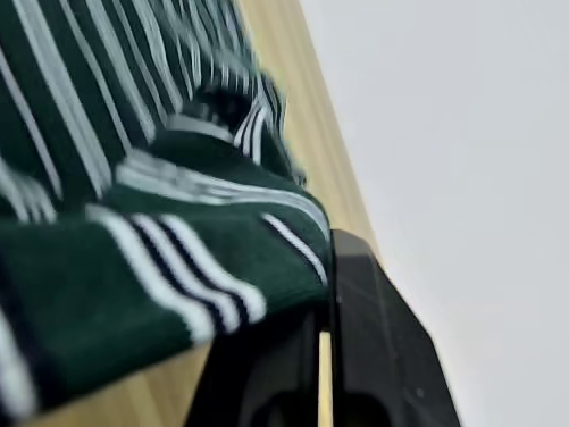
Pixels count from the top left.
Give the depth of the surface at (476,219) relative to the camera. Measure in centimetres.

61.1

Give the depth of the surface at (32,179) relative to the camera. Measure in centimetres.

11.1

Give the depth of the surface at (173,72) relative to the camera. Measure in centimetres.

20.3

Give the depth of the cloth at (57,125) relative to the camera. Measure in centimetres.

12.8

